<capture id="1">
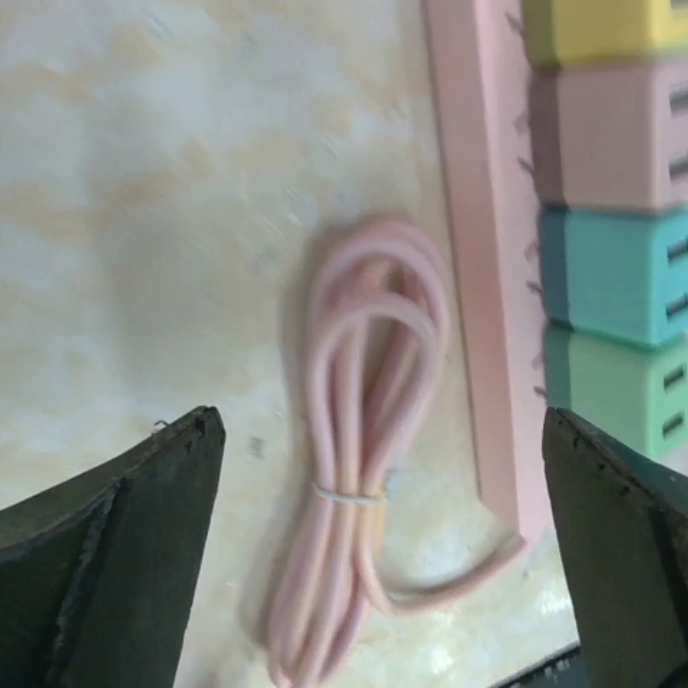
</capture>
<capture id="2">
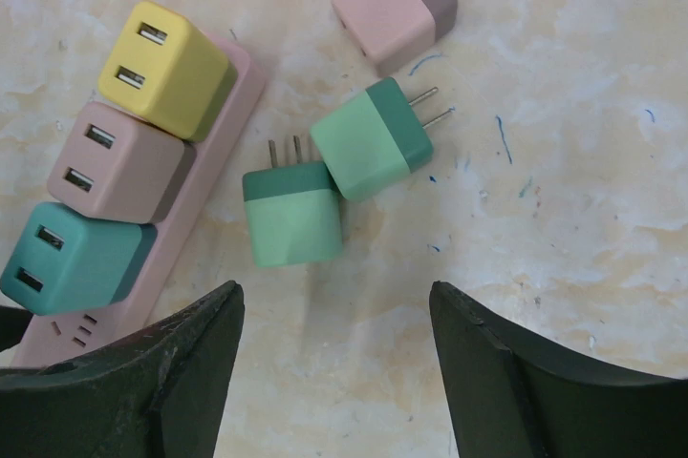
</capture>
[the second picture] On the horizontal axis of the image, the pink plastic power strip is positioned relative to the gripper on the left.
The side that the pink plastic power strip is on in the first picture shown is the right.
